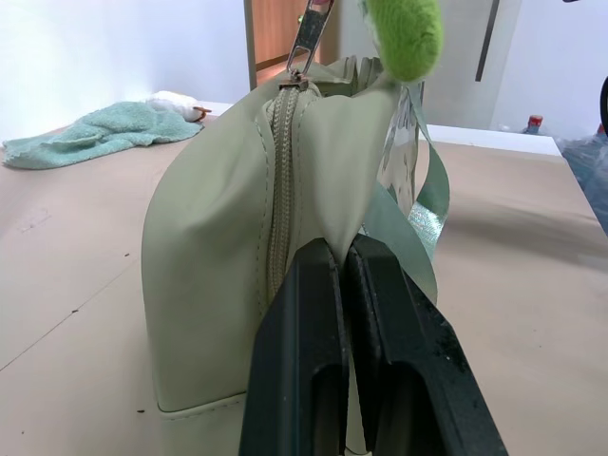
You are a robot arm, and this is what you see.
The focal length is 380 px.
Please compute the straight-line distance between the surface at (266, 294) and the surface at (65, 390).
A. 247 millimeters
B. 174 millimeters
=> B
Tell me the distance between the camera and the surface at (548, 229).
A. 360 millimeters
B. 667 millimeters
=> A
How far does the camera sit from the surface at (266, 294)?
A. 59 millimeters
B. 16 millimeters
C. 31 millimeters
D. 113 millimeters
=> D
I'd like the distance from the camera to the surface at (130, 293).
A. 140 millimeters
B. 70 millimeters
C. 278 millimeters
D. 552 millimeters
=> C
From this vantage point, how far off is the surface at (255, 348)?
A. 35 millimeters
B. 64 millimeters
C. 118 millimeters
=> B
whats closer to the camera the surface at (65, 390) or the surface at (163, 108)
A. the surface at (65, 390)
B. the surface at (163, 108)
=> A
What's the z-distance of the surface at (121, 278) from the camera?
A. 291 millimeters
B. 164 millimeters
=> A
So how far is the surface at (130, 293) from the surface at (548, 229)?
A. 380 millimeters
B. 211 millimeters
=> A
